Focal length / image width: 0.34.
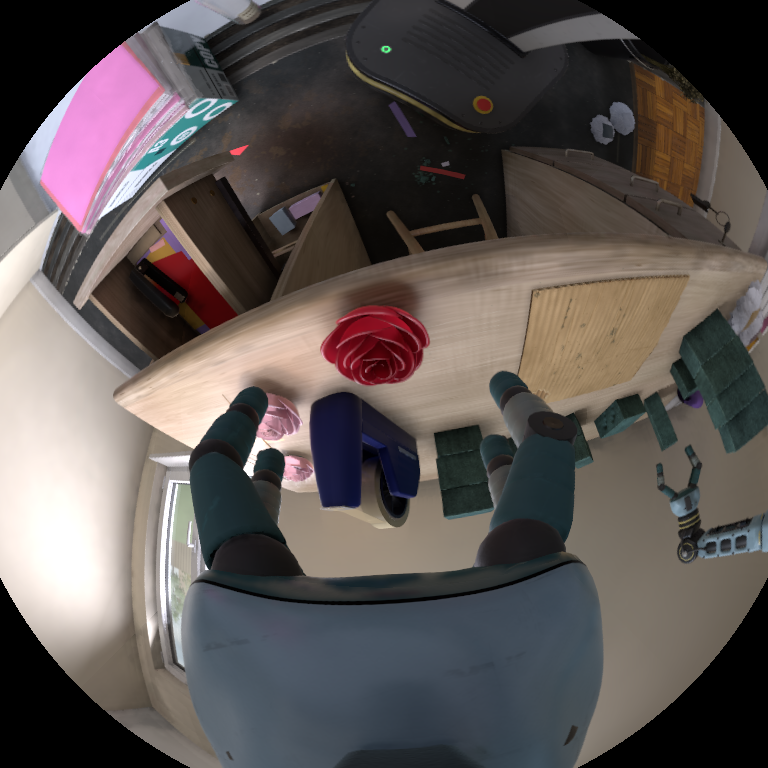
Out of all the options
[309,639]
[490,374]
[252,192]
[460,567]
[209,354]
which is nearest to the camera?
[309,639]

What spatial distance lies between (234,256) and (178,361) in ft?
0.431

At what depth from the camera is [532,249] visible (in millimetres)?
147

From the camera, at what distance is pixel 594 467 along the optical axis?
22.66 inches

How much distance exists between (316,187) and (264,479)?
2.748 feet

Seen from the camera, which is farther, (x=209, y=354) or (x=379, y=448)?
(x=379, y=448)

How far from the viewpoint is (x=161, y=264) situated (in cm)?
25.4

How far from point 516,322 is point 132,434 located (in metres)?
2.071

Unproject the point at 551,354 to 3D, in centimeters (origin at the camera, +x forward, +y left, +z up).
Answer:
(23.9, -18.1, 3.2)

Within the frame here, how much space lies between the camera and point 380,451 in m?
0.305

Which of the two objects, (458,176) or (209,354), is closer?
(209,354)

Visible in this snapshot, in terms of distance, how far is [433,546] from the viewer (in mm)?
617

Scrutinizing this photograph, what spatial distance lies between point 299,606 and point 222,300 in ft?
1.383

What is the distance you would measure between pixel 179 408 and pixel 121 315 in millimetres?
169

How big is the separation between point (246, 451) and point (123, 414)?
1969 mm

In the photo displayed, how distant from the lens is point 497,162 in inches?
22.61

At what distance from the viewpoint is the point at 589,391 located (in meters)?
0.319

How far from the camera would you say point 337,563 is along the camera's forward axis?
652mm

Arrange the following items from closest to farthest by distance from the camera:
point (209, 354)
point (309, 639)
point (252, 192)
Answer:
point (309, 639), point (209, 354), point (252, 192)

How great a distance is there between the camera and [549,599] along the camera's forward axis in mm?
22

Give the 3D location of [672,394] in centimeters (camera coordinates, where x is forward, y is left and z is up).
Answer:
(40.5, -82.4, -3.0)

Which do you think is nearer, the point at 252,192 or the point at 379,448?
the point at 379,448

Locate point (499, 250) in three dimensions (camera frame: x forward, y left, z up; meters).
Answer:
(0.153, -0.081, 0.093)
